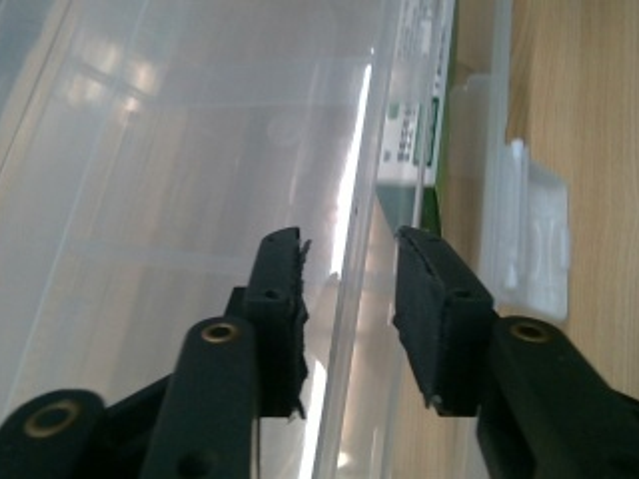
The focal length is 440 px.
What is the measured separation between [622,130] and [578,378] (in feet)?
0.874

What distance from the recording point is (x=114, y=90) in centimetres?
39.4

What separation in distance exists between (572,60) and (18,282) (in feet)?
1.482

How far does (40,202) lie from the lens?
37.6 centimetres

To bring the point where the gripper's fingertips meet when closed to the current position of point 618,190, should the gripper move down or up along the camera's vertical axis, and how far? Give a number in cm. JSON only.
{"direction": "up", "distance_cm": 3.6}

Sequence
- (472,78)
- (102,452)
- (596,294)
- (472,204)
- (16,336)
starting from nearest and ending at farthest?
(102,452)
(596,294)
(472,204)
(472,78)
(16,336)

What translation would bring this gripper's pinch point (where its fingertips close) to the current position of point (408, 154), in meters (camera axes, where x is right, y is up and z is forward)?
(0.033, 0.045, 0.081)

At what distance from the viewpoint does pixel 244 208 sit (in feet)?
1.048

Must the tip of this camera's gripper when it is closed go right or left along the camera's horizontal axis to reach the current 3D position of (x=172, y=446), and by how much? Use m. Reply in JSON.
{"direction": "left", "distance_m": 0.023}

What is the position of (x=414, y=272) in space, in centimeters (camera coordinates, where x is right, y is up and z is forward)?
(2.1, -0.7, 9.6)

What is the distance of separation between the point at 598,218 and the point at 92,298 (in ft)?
1.151

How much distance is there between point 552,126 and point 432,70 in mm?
121

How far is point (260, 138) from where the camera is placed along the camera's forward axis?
1.099 feet

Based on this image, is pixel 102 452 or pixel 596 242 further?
pixel 596 242

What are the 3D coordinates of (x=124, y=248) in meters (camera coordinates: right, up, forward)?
(-0.154, -0.007, 0.336)

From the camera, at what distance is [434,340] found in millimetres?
81

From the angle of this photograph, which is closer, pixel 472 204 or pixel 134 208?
pixel 472 204

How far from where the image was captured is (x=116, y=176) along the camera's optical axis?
36.2 cm

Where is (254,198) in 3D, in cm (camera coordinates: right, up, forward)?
(-4.8, 3.0, 32.0)

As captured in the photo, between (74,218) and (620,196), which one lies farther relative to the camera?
(74,218)

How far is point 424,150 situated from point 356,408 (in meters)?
0.157

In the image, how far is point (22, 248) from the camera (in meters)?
0.365

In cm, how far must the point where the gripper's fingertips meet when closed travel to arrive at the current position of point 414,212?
8.5

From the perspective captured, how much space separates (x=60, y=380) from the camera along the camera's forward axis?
0.315 meters

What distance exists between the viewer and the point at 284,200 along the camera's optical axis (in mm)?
313

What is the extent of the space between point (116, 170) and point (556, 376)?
1.228 feet

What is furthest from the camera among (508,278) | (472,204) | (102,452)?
(472,204)
